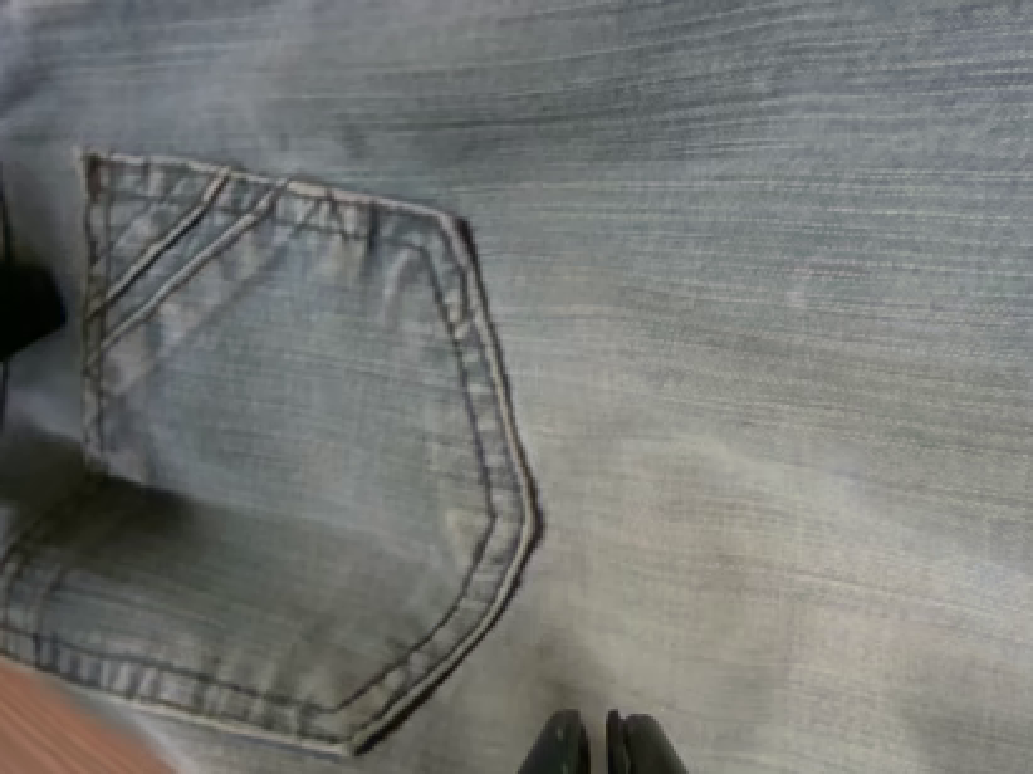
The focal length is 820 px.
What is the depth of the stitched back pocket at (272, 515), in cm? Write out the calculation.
Real span ≈ 10.9 cm
Edges: (226, 729), (344, 191)
Apparent span = √((344 - 226)² + (729 - 191)²) = 551 px
Depth = focal length · real span / apparent span = 820 · 10.9 / 551 = 16.2 cm
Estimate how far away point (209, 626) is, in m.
0.17
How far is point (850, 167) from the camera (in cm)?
12.0
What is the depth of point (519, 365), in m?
0.15
